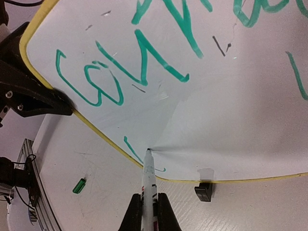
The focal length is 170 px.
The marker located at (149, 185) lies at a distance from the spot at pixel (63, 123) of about forty-three centimetres.
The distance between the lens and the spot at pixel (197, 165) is fourteen centimetres.
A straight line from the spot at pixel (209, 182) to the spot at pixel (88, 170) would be twenty-five centimetres long.
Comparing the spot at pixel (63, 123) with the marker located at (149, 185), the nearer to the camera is the marker located at (149, 185).
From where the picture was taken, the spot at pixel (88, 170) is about thirty-two centimetres away.
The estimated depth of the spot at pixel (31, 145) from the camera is fifty-six centimetres.
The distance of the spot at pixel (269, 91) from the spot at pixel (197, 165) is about ten centimetres.
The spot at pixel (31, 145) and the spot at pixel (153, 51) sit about seventy-one centimetres from each other.
